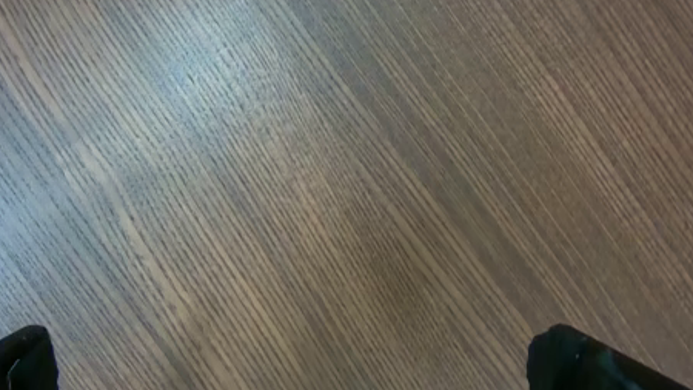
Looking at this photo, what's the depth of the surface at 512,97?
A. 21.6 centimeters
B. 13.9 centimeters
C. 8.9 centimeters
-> A
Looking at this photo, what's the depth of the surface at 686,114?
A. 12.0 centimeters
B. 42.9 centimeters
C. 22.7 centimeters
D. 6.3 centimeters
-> C
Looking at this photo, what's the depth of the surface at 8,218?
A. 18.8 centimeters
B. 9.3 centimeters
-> A
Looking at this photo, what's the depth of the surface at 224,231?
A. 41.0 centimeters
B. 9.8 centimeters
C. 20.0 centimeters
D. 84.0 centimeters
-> C
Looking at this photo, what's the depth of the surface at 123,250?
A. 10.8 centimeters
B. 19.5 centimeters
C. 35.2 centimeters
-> B
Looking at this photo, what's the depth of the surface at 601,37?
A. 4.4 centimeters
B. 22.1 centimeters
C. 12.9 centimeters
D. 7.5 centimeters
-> B
